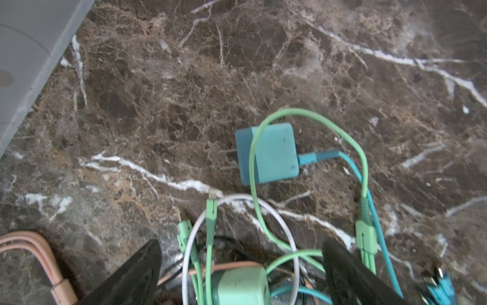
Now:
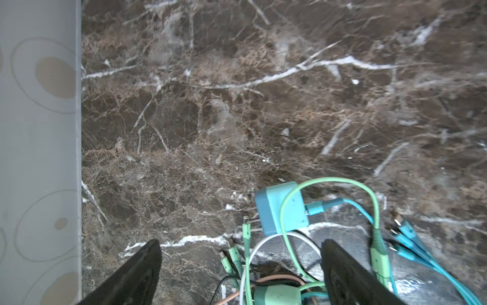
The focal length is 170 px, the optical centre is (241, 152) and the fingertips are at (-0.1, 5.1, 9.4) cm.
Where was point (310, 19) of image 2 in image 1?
[448, 23]
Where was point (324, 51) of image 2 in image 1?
[448, 62]
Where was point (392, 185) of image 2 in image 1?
[458, 235]
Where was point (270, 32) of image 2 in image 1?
[404, 10]
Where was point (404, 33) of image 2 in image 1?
out of view
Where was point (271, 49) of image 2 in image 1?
[397, 27]
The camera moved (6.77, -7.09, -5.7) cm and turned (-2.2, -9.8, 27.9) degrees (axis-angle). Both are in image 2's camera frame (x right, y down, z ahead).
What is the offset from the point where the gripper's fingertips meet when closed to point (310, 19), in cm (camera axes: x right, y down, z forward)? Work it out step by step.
Same point in image 1: (448, 23)
Lens distortion: small
With the camera's turn undone = (448, 23) rotated by (2.2, 9.8, -27.9) degrees = (428, -134)
Parallax in y = -134 - 19 = -153 px
Pixels from centre = -134 - 152 = -286 px
Depth = (focal length * move down - pixels from centre * move ahead) / parallax = (170 * (-7.09) - (-286) * (-5.7)) / (-153) = (-1205.3 - 1630.2) / (-153) = -2835.5 / (-153) = 18.5 cm
Right of the camera ~ 7.6 cm
Down from the camera ~ -13.5 cm
From the fingertips = (right, down, depth) - fingertips = (7.6, -13.5, 18.5) - (-0.1, 5.1, 9.4) = (7.7, -18.6, 9.1) cm
Between the fingers? no
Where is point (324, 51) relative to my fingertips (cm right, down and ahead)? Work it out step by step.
Same point in image 1: (448, 62)
Lens distortion: small
With the camera's turn undone = (448, 62) rotated by (2.2, 9.8, -27.9) degrees = (452, -90)
Parallax in y = -90 - 51 = -141 px
Pixels from centre = -90 - 152 = -242 px
Depth = (focal length * move down - pixels from centre * move ahead) / parallax = (170 * (-7.09) - (-242) * (-5.7)) / (-141) = (-1205.3 - 1379.4) / (-141) = -2584.7 / (-141) = 18.3 cm
Right of the camera ~ 9.0 cm
Down from the camera ~ -10.1 cm
From the fingertips = (right, down, depth) - fingertips = (9.0, -10.1, 18.3) - (-0.1, 5.1, 9.4) = (9.1, -15.2, 8.9) cm
Between the fingers? no
